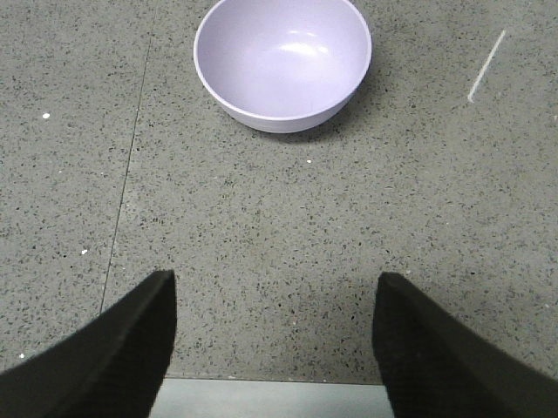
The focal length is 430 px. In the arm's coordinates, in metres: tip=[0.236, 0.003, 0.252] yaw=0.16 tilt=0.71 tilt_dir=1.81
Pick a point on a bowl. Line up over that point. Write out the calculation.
Bowl: pixel (282, 63)
Spot straight below the gripper: (290, 329)
Offset right in the image ≈ -0.008 m
Offset up in the image ≈ 0.220 m
Image right, in the arm's axes = (cos(yaw), sin(yaw)) = (cos(0.16), sin(0.16)) = (0.987, 0.159)
Image up, in the arm's axes = (-sin(yaw), cos(yaw)) = (-0.159, 0.987)
Move = offset right * image right + offset up * image up = -0.008 * (0.987, 0.159) + 0.220 * (-0.159, 0.987) = (-0.043, 0.216) m
Goal = tip + move = (0.236, 0.003) + (-0.043, 0.216) = (0.193, 0.219) m
Distance to move = sqrt((-0.043)^2 + 0.216^2) = 0.220 m
Lined up to begin with (within 0.02 m)? 0.220 >= 0.02, so no
